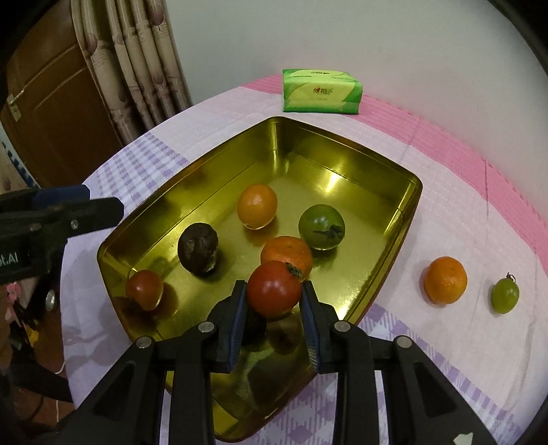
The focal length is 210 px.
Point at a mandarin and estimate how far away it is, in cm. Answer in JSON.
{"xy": [288, 255], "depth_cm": 13.7}
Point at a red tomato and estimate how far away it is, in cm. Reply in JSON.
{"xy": [274, 289], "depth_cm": 10.4}
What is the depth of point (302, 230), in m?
0.159
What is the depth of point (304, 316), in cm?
9.7
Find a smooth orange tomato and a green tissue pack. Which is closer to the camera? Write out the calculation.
Smooth orange tomato: at (257, 205), depth: about 16.6 cm
Green tissue pack: at (321, 91), depth: about 27.6 cm
Depths: 16.6 < 27.6
Closer to the camera: smooth orange tomato
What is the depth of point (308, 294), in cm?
10.3
